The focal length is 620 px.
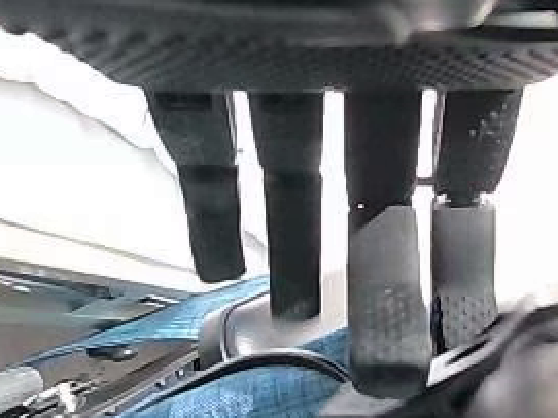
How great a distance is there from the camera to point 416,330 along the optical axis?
11.0 centimetres

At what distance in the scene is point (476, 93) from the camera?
4.23 inches

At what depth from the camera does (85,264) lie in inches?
15.41

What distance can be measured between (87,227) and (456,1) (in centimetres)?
35.0

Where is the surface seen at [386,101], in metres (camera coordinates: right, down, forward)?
(0.018, -0.018, 0.109)

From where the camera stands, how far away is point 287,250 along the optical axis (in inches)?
4.89

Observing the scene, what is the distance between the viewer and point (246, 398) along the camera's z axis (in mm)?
196

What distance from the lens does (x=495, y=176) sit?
121 mm

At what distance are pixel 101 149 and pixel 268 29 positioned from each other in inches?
13.34

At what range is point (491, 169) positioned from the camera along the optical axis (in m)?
0.12

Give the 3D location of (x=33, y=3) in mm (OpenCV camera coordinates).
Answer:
(-22, -18, 63)

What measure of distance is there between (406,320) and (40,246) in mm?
291

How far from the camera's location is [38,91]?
0.34m

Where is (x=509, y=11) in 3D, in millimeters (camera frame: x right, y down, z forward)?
(24, -21, 67)

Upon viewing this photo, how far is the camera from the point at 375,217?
0.12m
